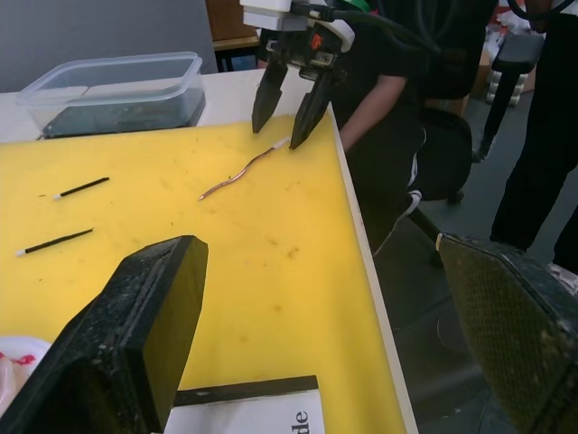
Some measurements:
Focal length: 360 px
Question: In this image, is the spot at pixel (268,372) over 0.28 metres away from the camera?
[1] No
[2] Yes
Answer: 1

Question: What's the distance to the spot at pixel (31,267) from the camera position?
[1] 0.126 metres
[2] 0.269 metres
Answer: 2

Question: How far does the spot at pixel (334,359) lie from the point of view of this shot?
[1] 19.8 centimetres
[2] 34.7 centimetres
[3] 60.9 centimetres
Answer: 1

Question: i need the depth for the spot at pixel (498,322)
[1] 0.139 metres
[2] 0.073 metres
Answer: 2

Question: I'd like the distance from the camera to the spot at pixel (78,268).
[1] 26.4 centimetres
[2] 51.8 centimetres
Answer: 1

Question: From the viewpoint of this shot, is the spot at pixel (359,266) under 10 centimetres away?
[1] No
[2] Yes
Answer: 1

